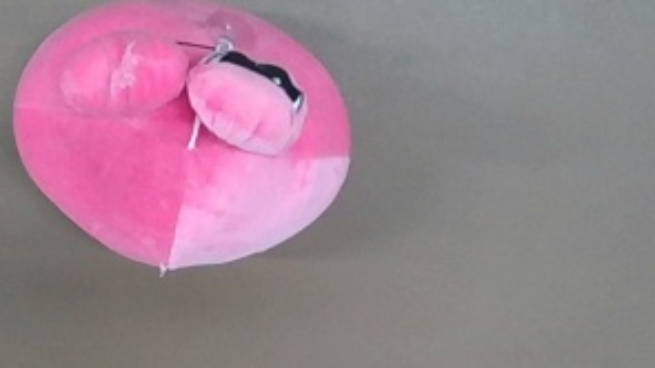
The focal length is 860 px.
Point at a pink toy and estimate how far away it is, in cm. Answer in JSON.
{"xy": [178, 125], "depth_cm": 40.6}
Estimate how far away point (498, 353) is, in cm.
58.5
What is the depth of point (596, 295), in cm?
57.4
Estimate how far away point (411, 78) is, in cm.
54.9
